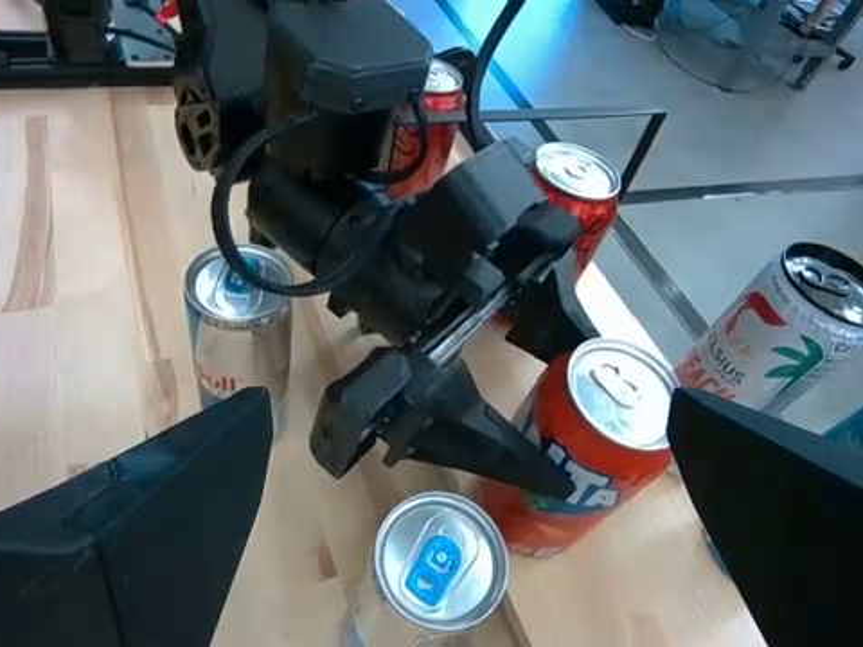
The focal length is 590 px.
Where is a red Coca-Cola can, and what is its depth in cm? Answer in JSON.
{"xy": [446, 81], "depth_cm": 47.8}
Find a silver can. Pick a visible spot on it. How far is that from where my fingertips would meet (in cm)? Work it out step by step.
Where the fingertips would meet: pixel (484, 417), depth ≈ 10.9 cm
Silver can: pixel (430, 590), depth ≈ 21.3 cm
Forward = object depth - fingertip depth = 21.3 - 10.9 = 10.4 cm
Right of the fingertips ≈ -1.0 cm
Down from the fingertips ≈ 8.1 cm
Straight-line distance = √(forward² + right² + down²) = √(10.4² + (-1.0)² + 8.1²) = 13.2 cm
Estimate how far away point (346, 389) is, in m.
0.212
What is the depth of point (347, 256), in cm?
26.1
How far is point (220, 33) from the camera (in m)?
0.278
